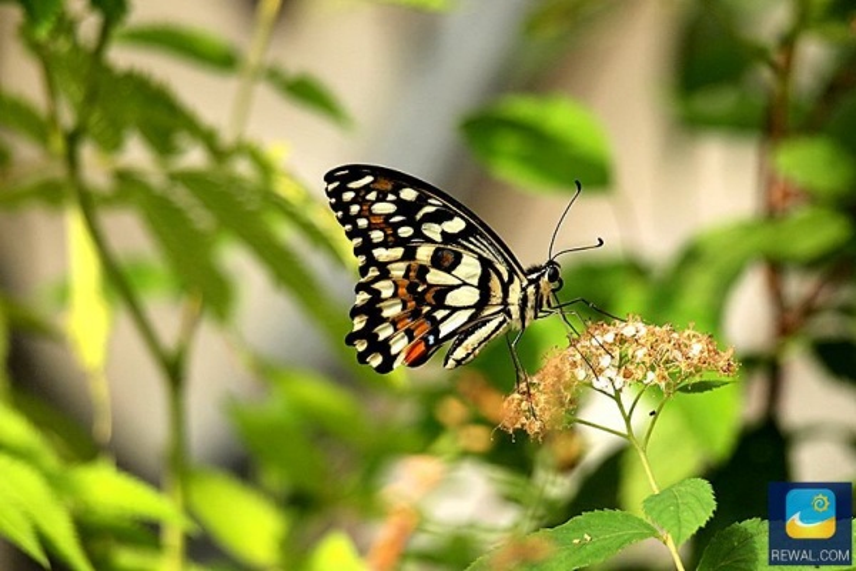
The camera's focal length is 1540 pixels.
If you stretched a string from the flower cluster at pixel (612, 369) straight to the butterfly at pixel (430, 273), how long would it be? 48 mm
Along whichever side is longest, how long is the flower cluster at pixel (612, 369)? 43 mm
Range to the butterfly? 316 mm
